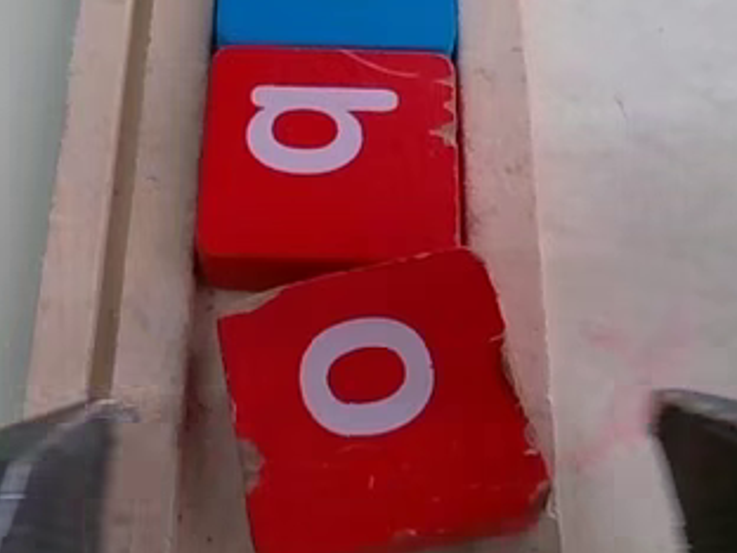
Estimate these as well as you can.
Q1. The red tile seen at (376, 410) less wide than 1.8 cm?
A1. No.

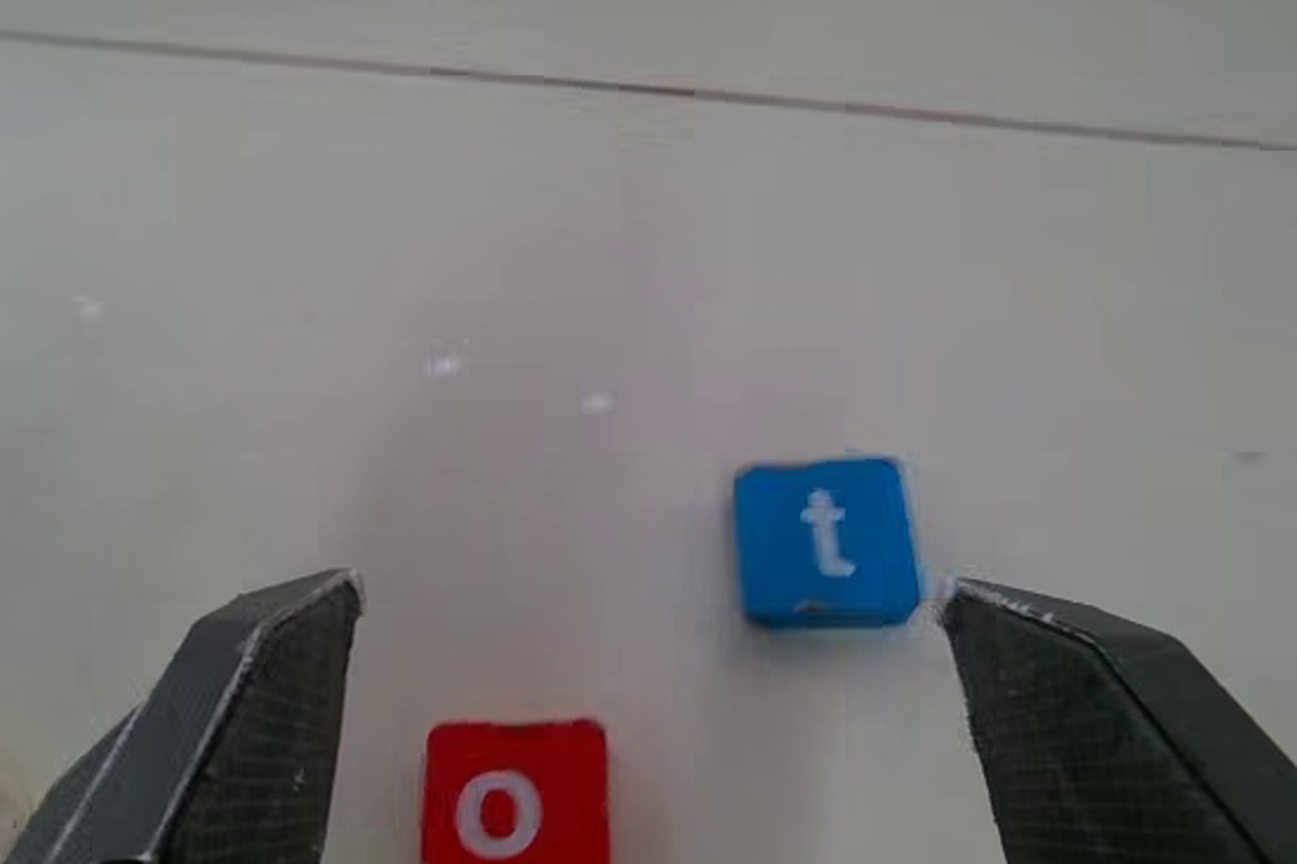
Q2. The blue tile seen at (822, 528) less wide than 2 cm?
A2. No.

